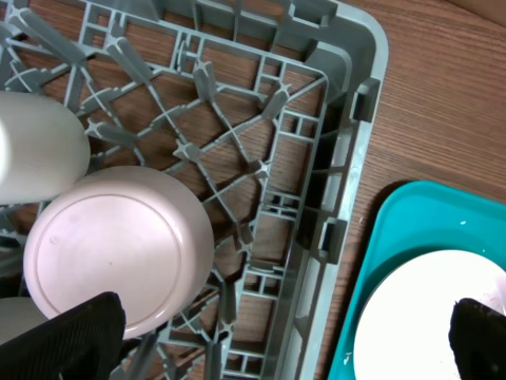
the white cup at x=19, y=148 depth along approach from the fingertips	0.09 meters
tool-frame planar fingertip move to the white cup at x=19, y=148	0.14 meters to the left and 0.02 meters up
